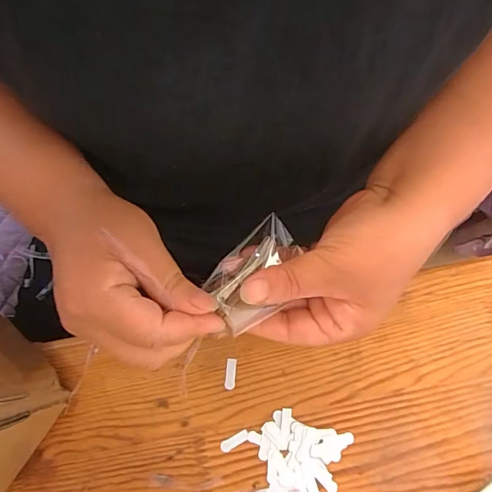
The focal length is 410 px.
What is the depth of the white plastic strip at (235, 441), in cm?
30.1
